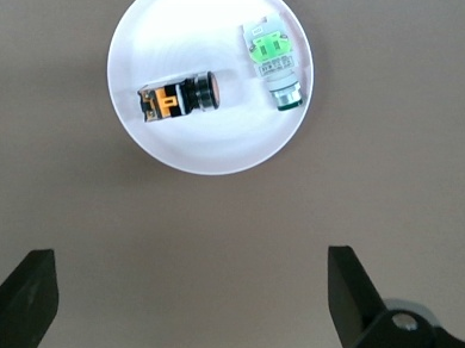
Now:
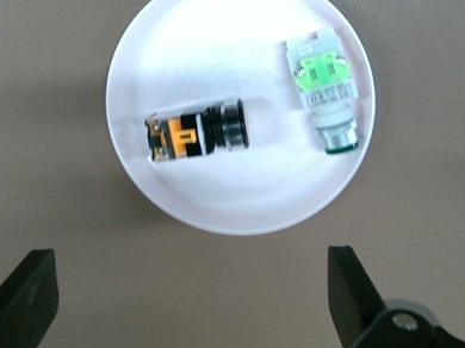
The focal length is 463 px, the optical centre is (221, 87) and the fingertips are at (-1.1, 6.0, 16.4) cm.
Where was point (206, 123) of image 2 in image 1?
[183, 90]
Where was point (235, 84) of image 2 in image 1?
[207, 59]
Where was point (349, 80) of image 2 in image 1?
[291, 53]
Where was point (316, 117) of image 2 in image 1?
[269, 82]
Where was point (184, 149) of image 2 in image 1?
[168, 111]
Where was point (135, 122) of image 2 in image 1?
[131, 92]
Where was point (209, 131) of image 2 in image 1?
[186, 97]
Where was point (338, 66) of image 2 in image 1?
[281, 42]
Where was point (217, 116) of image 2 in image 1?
[192, 85]
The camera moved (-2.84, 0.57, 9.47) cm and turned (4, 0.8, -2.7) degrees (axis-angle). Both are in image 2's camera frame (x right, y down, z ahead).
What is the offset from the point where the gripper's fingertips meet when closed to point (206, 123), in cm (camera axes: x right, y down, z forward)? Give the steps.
In image 1: (183, 90)
Lens distortion: small
With the camera's turn undone = (183, 90) rotated by (-4, -0.8, 2.7) degrees = (176, 120)
Shift in x = 176 - 206 = -30 px
Pixels from centre = 176 - 221 = -45 px
Depth = (focal length × move right - pixels from centre × move ahead) / shift = (463 × (-2.84) - (-45) × 9.47) / (-30) = (-1314.92 - (-426.15)) / (-30) = -888.77 / (-30) = 29.6 cm
Right of the camera = (x - centre x) × depth / focal length = (206 - 221) × 29.6 / 463 = -1.0 cm
Down from the camera = (y - centre y) × depth / focal length = (123 - 87) × 29.6 / 463 = 2.3 cm
From the fingertips = (right, down, depth) - fingertips = (-1.0, 2.3, 29.6) - (-1.1, 6.0, 16.4) = (0.1, -3.7, 13.2) cm
Would the fingertips close on that exact spot? no
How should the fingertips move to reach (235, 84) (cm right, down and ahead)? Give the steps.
In image 1: (207, 59)
Lens distortion: small
With the camera's turn undone = (207, 59) rotated by (-4, -0.8, 2.7) degrees = (201, 91)
Shift in x = 201 - 235 = -34 px
Pixels from centre = 201 - 221 = -20 px
Depth = (focal length × move right - pixels from centre × move ahead) / shift = (463 × (-2.84) - (-20) × 9.47) / (-34) = (-1314.92 - (-189.4)) / (-34) = -1125.52 / (-34) = 33.1 cm
Right of the camera = (x - centre x) × depth / focal length = (235 - 221) × 33.1 / 463 = 1.0 cm
Down from the camera = (y - centre y) × depth / focal length = (84 - 87) × 33.1 / 463 = -0.2 cm
From the fingertips = (right, down, depth) - fingertips = (1.0, -0.2, 33.1) - (-1.1, 6.0, 16.4) = (2.1, -6.2, 16.7) cm
Would the fingertips close on that exact spot? no
